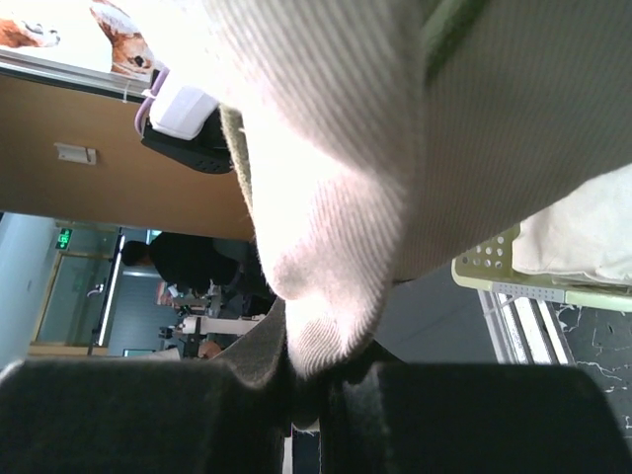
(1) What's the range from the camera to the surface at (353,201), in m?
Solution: Roughly 0.07 m.
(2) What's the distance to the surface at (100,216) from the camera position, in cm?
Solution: Roughly 135 cm from the viewpoint.
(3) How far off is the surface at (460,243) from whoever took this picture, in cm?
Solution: Estimated at 9 cm.
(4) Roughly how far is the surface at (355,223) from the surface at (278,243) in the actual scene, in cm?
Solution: Looks like 2 cm.
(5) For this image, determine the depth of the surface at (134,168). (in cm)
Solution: Close to 115 cm.
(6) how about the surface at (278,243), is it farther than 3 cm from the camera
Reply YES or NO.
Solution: YES.
